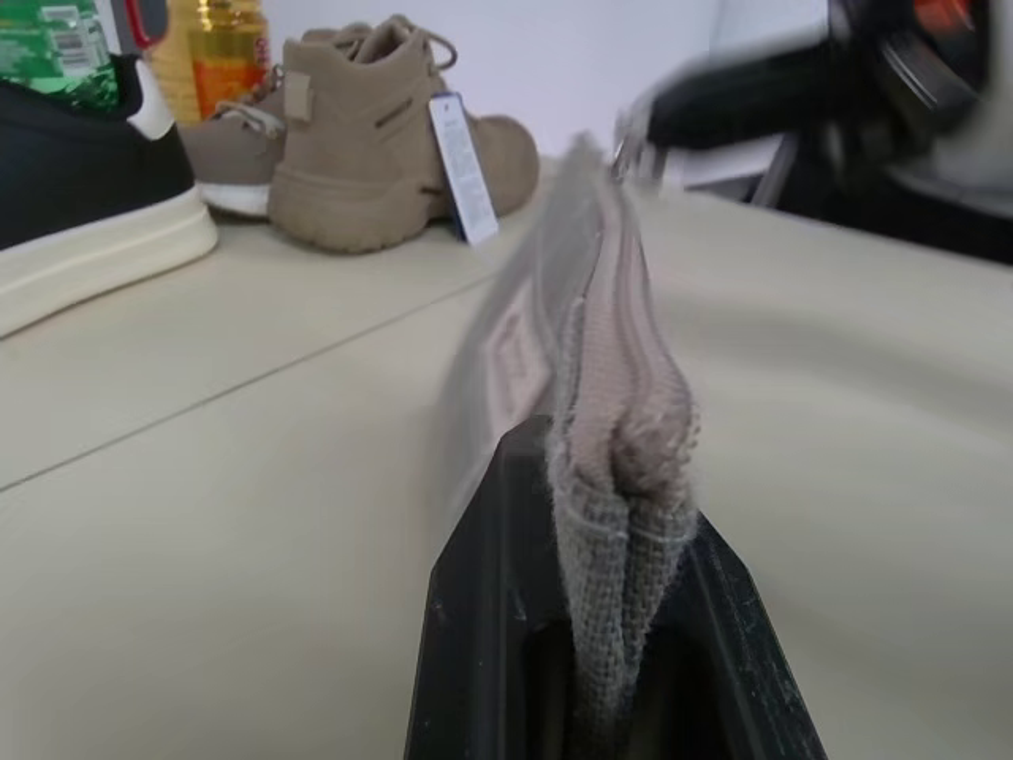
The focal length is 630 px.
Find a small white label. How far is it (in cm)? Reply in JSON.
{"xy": [472, 205], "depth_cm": 44.2}
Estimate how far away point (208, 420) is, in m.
0.25
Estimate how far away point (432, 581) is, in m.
0.07
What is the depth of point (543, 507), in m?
0.07
